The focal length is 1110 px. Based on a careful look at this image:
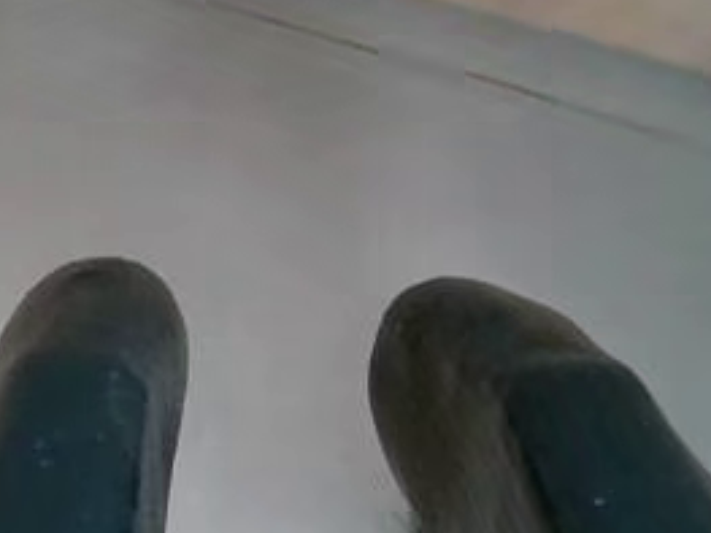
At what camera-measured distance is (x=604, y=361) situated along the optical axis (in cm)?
7.8

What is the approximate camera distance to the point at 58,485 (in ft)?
0.20

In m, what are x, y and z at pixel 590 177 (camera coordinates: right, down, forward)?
(0.141, -0.055, 0.680)

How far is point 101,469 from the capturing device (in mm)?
62

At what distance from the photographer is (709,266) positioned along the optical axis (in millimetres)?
678

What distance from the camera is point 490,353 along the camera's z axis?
0.08 m

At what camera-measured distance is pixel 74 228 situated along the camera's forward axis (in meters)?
0.68

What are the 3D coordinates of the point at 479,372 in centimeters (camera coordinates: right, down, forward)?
(0.9, 0.8, 8.0)

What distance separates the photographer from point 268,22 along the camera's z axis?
27.01 inches

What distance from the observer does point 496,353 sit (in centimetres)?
8.1

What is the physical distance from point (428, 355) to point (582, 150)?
609mm

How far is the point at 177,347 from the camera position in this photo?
9.0cm

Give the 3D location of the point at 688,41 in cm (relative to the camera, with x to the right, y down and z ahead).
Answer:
(18.8, -12.9, 64.4)
